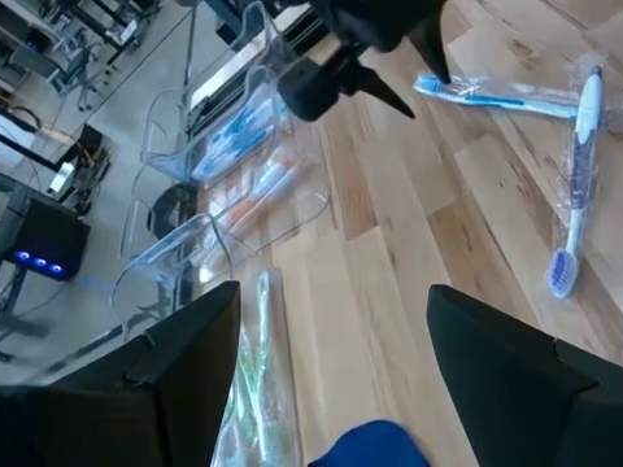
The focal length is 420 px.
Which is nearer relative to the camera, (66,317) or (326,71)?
(326,71)

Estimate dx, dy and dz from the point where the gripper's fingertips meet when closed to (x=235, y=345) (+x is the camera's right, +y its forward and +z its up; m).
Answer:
(-0.025, -0.009, -0.007)

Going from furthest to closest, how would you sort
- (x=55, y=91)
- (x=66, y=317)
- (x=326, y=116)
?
(x=55, y=91) > (x=66, y=317) > (x=326, y=116)

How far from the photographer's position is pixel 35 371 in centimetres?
300.7

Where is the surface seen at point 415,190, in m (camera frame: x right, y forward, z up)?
(0.099, 0.402, 0.041)

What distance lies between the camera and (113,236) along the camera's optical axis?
3.231m

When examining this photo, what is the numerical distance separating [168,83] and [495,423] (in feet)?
14.659

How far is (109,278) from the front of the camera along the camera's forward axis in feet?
9.594

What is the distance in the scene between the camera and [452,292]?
10.1 cm

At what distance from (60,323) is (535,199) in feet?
11.658

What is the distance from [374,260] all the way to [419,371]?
0.367 feet

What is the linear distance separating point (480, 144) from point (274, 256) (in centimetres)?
24.6

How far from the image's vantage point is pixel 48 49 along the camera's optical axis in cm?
535.8

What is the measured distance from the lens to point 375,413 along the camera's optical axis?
326 mm

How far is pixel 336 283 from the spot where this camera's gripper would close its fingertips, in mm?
302

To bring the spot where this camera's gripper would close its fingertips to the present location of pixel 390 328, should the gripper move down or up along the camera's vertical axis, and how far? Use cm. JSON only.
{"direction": "down", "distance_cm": 6.0}

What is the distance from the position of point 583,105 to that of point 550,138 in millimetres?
31

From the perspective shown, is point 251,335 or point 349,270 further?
point 251,335

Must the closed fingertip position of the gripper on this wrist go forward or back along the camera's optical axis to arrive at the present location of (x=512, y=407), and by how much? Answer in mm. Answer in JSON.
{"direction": "back", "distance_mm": 37}

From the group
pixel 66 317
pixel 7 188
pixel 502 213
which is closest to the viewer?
pixel 502 213

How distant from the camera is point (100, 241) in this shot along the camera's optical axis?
3339 millimetres

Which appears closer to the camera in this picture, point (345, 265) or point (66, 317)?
point (345, 265)

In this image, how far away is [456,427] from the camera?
0.286 metres

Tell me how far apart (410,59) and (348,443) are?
1.359 ft

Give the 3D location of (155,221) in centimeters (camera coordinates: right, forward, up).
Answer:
(-23.9, 63.3, 1.9)

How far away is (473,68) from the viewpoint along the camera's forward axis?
1.400 feet

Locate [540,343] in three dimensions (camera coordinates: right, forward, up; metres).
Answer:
(0.040, 0.074, -0.019)
